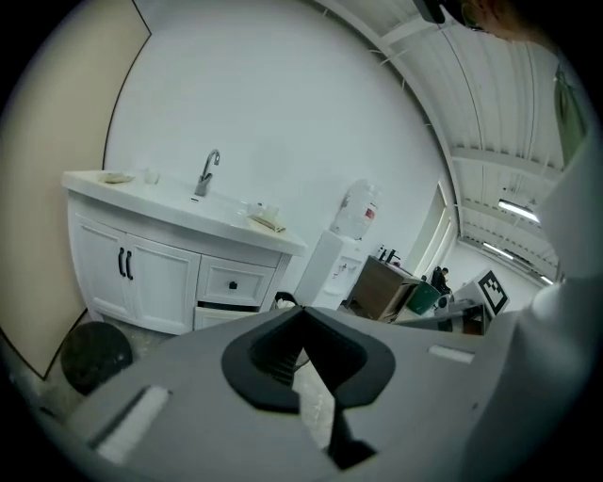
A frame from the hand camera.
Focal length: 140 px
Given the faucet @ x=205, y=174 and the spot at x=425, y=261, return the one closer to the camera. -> faucet @ x=205, y=174
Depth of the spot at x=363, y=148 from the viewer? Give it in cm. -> 104.4
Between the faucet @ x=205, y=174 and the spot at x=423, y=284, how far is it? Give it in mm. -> 3778
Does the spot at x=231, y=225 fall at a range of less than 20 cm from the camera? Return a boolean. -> false
